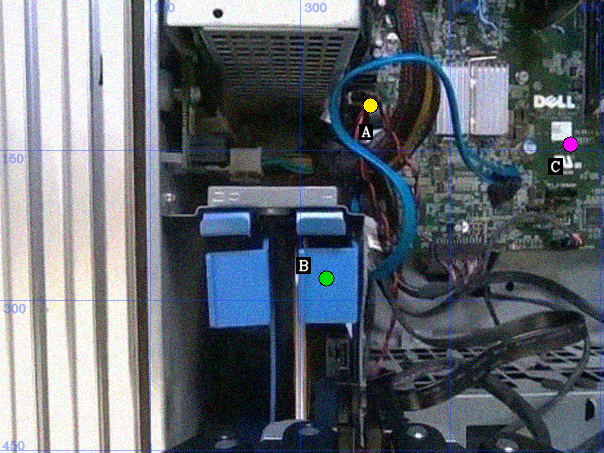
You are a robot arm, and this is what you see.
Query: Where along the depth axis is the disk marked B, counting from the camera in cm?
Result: approximately 17.6 centimetres
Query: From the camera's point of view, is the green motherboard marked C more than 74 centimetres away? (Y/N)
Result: N
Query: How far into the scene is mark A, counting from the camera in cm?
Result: approximately 27.5 centimetres
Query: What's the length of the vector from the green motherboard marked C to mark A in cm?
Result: approximately 13.8 centimetres
